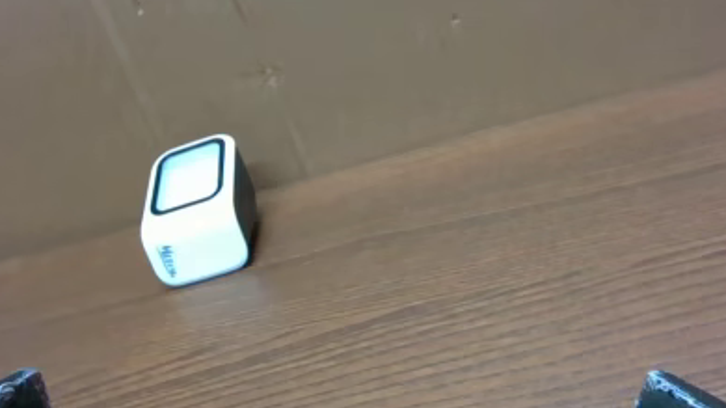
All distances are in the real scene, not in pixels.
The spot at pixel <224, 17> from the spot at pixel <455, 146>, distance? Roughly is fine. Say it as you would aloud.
twenty-six centimetres
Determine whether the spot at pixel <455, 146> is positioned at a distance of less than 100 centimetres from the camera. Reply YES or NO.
YES
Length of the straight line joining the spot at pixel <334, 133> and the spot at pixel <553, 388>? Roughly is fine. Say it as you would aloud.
thirty-nine centimetres
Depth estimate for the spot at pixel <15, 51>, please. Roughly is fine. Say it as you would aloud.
sixty-three centimetres
